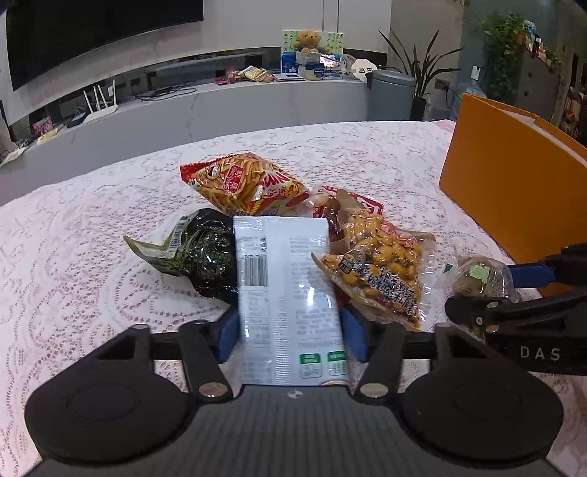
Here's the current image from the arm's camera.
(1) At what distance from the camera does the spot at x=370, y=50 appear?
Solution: 1.398m
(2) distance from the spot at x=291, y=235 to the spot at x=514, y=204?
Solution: 0.202m
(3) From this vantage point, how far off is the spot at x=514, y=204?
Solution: 0.185m
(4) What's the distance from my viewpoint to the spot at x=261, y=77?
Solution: 1.233m
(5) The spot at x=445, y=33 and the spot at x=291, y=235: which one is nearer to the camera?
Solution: the spot at x=291, y=235
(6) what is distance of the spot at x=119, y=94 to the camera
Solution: 1.099m
